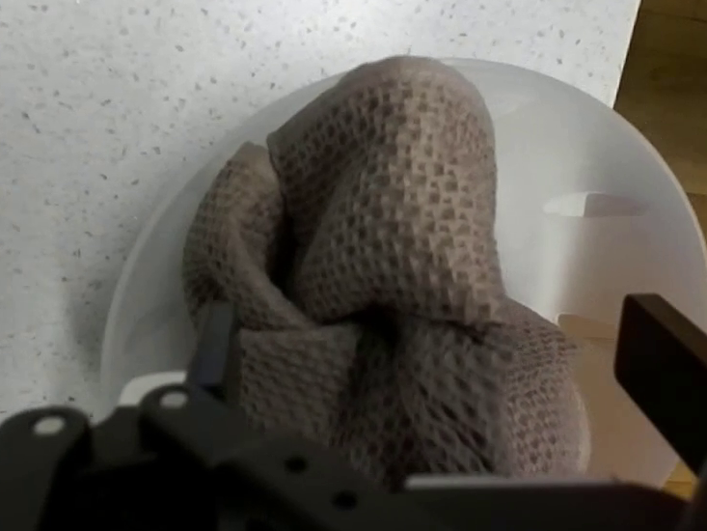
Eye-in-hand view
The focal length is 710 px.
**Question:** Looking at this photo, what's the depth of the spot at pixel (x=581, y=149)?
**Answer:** 24.6 cm

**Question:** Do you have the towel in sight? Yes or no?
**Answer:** Yes

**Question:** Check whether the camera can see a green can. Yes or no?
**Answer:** No

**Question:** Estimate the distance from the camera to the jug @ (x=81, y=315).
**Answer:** I can't spot any jug.

